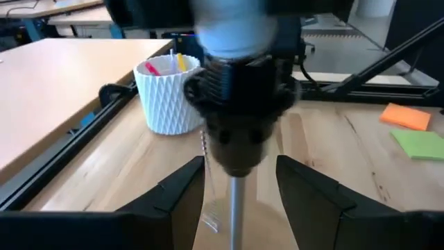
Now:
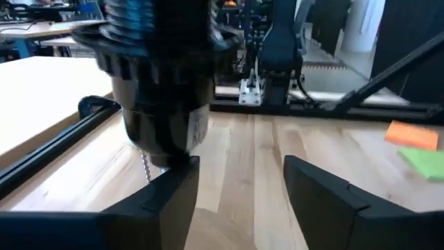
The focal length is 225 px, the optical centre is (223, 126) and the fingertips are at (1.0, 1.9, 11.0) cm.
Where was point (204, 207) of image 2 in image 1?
[211, 198]
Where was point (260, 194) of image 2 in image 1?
[262, 180]
